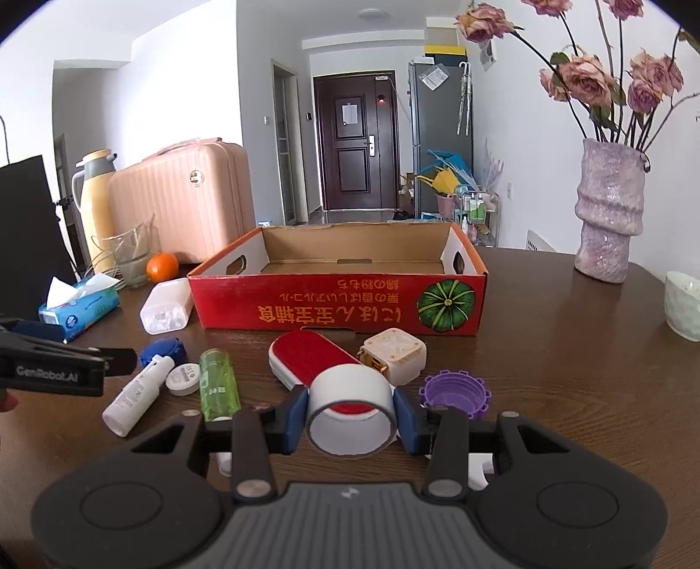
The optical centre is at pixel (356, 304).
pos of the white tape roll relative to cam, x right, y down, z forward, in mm (3, 53, 139)
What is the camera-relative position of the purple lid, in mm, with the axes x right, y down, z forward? (74, 54, 237)
